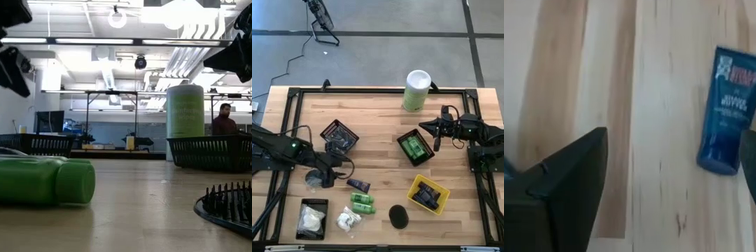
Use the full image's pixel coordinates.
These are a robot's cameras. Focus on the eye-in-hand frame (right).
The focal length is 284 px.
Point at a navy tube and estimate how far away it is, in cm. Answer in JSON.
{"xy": [733, 108], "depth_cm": 20.1}
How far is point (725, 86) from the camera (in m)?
0.212
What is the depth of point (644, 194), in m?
0.204
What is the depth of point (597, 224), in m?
0.197
